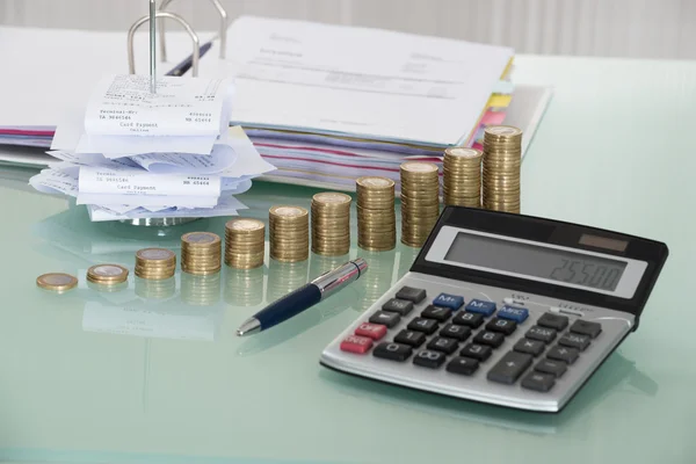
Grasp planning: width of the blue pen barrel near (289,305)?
12 millimetres.
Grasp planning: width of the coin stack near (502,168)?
23 millimetres.
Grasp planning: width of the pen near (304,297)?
12 millimetres.
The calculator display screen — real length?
97 millimetres.
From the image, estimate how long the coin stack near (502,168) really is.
55 millimetres.
